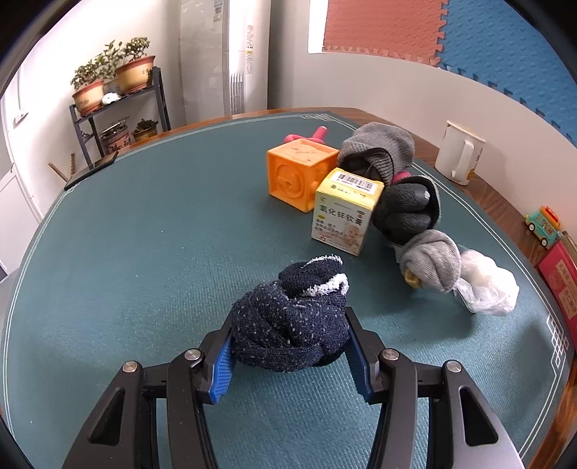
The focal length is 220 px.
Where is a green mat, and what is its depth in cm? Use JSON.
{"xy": [145, 251], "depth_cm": 18.5}
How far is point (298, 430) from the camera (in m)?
0.098
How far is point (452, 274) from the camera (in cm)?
11.6
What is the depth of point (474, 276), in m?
0.138
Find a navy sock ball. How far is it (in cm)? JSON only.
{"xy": [290, 327], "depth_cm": 8.0}
